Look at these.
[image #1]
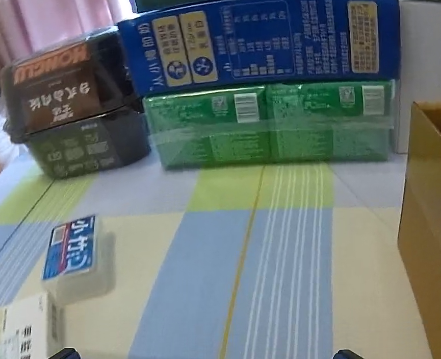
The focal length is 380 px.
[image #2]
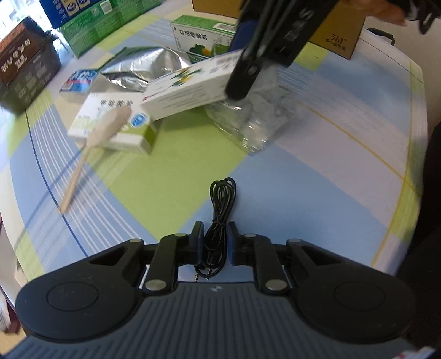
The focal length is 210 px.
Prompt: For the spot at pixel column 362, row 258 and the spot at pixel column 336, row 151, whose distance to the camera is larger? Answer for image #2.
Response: The spot at pixel column 336, row 151.

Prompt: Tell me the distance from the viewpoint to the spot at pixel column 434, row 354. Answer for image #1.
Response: Roughly 20.4 cm.

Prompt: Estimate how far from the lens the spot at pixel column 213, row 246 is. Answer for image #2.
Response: Roughly 15.5 cm.

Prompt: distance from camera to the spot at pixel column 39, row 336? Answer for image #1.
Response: Roughly 24.8 cm.

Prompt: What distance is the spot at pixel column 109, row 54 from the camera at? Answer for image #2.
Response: Roughly 31.0 cm.

